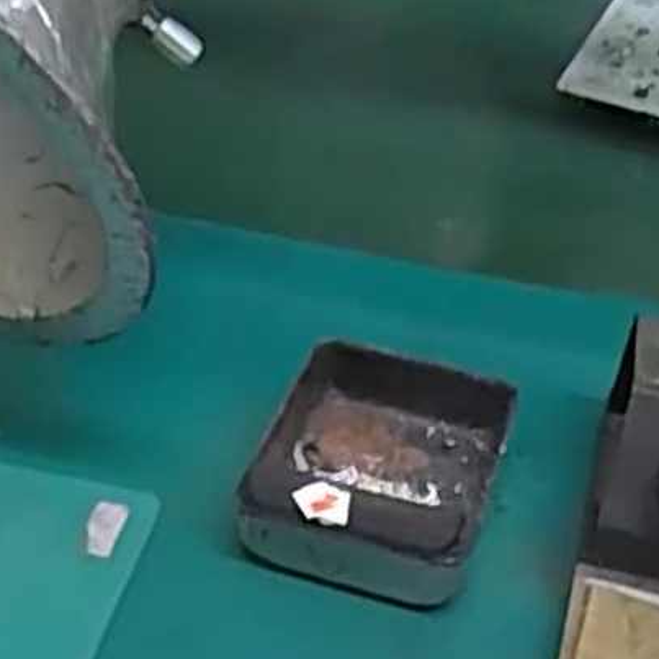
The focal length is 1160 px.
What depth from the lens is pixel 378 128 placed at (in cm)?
62.6

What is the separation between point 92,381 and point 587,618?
0.671ft

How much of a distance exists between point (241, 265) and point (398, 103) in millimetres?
183

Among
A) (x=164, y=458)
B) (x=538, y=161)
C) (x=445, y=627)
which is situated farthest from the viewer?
(x=538, y=161)

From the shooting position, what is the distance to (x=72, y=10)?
397 mm

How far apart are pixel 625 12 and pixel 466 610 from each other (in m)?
0.416

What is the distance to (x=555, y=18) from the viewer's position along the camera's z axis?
0.686 meters

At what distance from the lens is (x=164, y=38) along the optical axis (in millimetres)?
428

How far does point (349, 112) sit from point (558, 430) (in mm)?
260

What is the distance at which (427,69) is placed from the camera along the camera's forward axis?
661 mm

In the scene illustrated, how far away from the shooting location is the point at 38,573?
0.373 meters

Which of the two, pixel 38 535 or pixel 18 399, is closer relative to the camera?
pixel 38 535

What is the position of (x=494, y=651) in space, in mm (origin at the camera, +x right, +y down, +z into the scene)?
(52, 102, 358)

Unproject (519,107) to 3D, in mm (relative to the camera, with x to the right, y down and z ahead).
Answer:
(100, -115, 622)

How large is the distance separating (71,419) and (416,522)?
14.4 centimetres

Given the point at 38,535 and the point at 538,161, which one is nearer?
the point at 38,535

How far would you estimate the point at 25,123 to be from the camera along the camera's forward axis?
0.426 metres

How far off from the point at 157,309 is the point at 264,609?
0.480 ft

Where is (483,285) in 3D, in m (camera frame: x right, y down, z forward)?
(0.066, -0.018, 0.503)

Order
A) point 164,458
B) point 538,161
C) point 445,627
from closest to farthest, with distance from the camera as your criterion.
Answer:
1. point 445,627
2. point 164,458
3. point 538,161

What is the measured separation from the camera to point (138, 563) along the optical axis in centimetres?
38.2

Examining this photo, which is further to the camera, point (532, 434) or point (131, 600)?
point (532, 434)

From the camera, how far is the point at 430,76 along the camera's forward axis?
0.658 m
